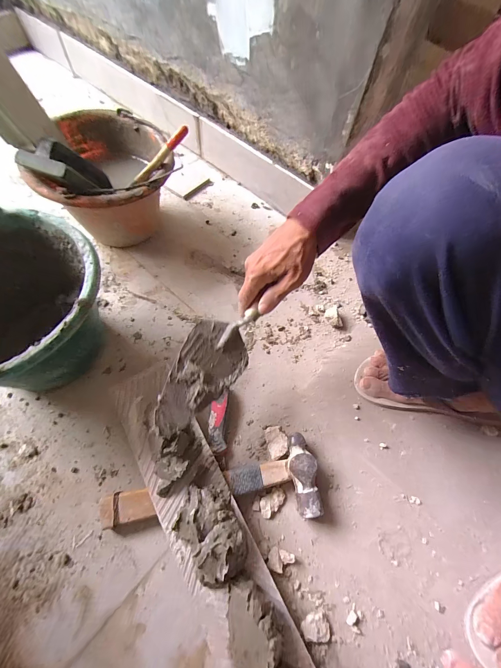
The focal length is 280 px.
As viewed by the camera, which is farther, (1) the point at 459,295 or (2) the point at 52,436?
(2) the point at 52,436

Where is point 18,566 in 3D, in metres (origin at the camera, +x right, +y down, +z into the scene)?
(-0.299, 0.300, 0.365)

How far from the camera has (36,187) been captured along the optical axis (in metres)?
0.44

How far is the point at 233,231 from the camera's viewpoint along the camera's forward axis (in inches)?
25.13

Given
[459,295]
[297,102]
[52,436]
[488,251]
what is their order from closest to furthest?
1. [488,251]
2. [459,295]
3. [52,436]
4. [297,102]

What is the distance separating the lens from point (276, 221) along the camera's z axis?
0.66m

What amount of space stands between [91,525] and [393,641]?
41.6 cm

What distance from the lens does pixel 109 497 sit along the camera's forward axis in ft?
1.26

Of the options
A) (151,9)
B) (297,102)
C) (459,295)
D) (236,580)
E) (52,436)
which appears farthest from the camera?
(151,9)

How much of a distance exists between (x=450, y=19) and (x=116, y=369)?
0.83 metres

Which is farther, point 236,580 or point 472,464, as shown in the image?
point 472,464

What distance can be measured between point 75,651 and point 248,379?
39.3 cm

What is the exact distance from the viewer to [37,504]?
0.39 metres

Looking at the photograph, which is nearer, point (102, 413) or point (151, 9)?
point (102, 413)

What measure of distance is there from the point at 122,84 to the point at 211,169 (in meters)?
0.34

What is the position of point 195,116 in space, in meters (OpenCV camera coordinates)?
(-0.126, -0.500, 0.650)

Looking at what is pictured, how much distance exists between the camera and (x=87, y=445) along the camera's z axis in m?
0.43

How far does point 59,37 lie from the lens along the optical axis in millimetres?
765

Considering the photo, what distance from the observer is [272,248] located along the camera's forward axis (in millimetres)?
344

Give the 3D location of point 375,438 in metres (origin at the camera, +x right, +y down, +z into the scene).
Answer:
(0.205, 0.170, 0.462)

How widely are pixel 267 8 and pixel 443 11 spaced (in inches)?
12.03

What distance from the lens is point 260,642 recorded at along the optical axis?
29.9 centimetres

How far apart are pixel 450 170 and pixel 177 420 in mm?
353
